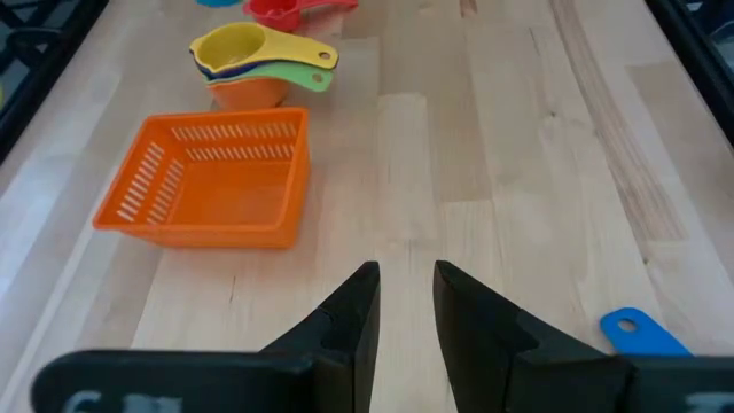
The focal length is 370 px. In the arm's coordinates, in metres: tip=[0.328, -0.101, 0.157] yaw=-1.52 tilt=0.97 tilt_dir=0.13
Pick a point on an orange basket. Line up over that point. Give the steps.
Orange basket: at (208, 191)
Where the gripper would land: (415, 381)
Error right in the picture ≈ -0.182 m
Error up in the picture ≈ 0.167 m
Picture right, in the arm's axes = (cos(yaw), sin(yaw)) = (cos(-1.52), sin(-1.52)) = (0.051, -0.999)
Picture up, in the arm's axes = (-sin(yaw), cos(yaw)) = (0.999, 0.051)
Move = error right × picture right + error up × picture up = -0.182 × (0.051, -0.999) + 0.167 × (0.999, 0.051) = (0.158, 0.190) m
Goal = tip + move = (0.328, -0.101) + (0.158, 0.190) = (0.486, 0.089) m
Distance to move = √(0.158² + 0.190²) = 0.247 m
Lined up to begin with (within 0.02 m)? 0.247 ≥ 0.02, so no
